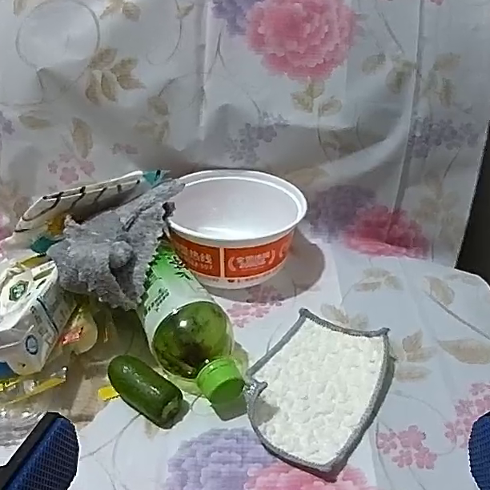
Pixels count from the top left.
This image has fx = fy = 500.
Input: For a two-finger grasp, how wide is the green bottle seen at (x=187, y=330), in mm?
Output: ~65 millimeters
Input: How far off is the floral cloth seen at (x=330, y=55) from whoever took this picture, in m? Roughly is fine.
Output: ~0.46 meters
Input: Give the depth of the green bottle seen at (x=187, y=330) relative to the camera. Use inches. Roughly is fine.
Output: ~15 inches
